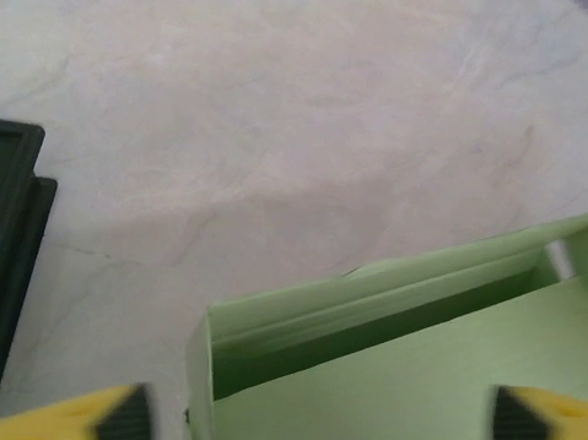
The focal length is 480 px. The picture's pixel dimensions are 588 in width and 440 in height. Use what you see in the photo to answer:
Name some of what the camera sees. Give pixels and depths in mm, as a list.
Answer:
- box (424,389): 132 mm

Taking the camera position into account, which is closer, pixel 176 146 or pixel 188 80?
pixel 176 146

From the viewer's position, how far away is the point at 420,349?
140mm

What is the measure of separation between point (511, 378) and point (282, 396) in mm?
69

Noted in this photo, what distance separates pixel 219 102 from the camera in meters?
0.321

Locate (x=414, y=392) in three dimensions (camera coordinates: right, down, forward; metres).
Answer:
(0.034, 0.048, 0.131)

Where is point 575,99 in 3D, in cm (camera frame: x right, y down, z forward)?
(26.3, -11.3, 43.7)

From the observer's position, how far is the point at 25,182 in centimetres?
20.8

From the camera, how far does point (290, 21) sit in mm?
392

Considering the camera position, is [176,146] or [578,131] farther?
[578,131]

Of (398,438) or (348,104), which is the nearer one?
(398,438)

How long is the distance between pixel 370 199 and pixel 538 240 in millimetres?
147

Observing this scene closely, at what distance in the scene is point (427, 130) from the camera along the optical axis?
357 mm

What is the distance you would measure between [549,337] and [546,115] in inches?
12.60

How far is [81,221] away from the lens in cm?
24.9

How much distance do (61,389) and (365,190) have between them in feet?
0.650

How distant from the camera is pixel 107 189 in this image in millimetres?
263

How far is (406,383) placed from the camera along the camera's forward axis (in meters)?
0.133
